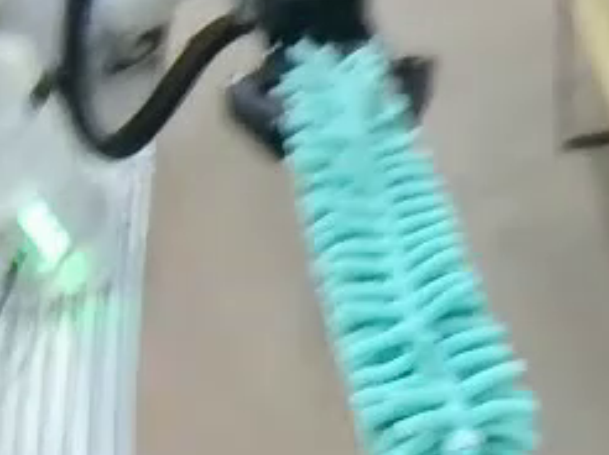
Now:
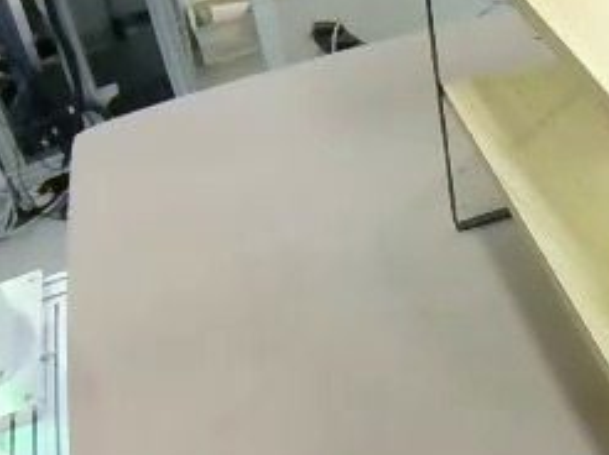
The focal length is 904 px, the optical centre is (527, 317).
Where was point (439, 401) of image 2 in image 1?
[523, 330]
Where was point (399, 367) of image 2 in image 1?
[486, 287]
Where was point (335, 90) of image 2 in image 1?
out of view
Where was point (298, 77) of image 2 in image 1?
out of view
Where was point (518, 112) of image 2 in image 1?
out of view
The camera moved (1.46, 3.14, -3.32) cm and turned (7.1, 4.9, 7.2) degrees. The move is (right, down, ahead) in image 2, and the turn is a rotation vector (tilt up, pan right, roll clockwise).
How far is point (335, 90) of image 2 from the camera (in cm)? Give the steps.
In image 1: out of view, so can't triangulate
Depth ≈ 108.9 cm
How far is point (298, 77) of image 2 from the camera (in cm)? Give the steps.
In image 1: out of view, so can't triangulate
Depth ≈ 113.1 cm
